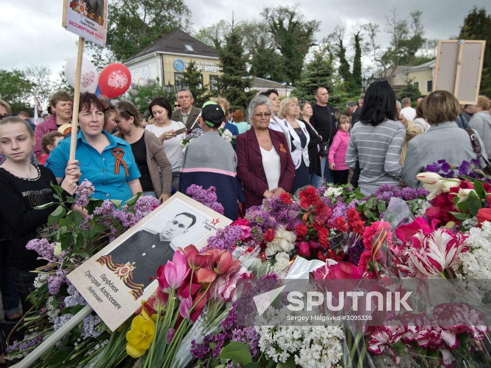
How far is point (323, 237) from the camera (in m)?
1.480
